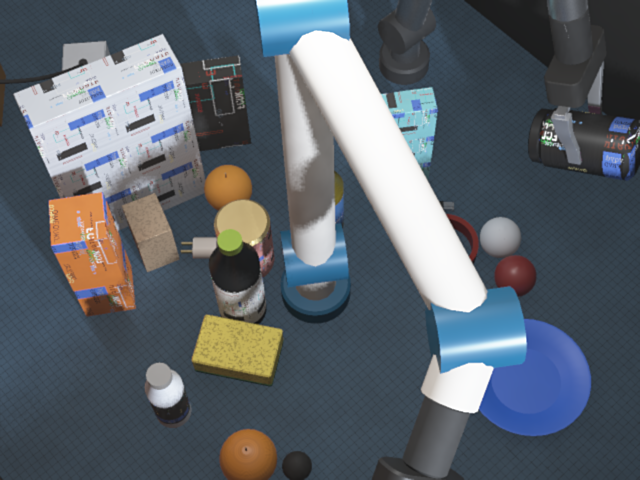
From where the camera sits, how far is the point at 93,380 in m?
1.43

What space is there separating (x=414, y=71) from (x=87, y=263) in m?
0.59

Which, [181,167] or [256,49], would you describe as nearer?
[181,167]

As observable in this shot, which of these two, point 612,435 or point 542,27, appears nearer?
point 612,435

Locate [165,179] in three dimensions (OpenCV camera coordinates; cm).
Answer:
(-21.4, -8.4, 148.9)

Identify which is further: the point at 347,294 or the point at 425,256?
the point at 347,294

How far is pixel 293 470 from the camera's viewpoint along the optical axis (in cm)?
133.1

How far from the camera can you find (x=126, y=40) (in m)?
1.70

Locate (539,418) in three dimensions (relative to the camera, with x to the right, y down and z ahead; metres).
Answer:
(0.282, 0.230, 1.384)

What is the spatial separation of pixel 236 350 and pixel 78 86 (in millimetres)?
392

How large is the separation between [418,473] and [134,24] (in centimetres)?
99.2

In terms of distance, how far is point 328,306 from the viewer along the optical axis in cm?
143.6

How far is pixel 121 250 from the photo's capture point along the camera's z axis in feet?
4.67

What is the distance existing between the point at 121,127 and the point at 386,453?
0.53 m

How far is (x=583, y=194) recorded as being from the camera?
1552 mm

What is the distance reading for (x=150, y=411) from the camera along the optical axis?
1.41 meters

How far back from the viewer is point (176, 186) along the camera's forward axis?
1516mm
